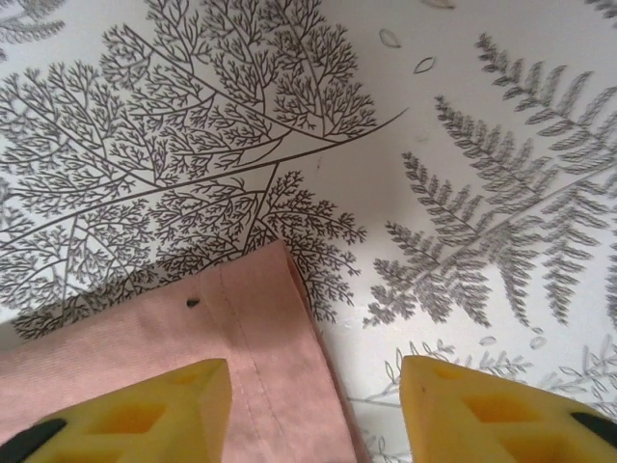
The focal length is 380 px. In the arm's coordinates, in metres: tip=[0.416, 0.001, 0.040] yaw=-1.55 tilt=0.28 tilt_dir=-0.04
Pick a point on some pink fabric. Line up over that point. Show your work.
Pink fabric: at (249, 318)
Where the gripper would land: (313, 336)
Gap right in the image: about -0.018 m
Gap up in the image: about 0.007 m
Image right, in the arm's axes = (cos(yaw), sin(yaw)) = (cos(-1.55), sin(-1.55)) = (0.021, -1.000)
Image up, in the arm's axes = (-sin(yaw), cos(yaw)) = (1.000, 0.021)
Move = gap right * image right + gap up * image up = -0.018 * (0.021, -1.000) + 0.007 * (1.000, 0.021) = (0.007, 0.018) m
New position = tip + move = (0.416, 0.001) + (0.007, 0.018) = (0.423, 0.019) m
Length of the move = sqrt(0.007^2 + 0.018^2) = 0.019 m
Lined up to begin with (within 0.02 m)? 0.019 < 0.02, so yes
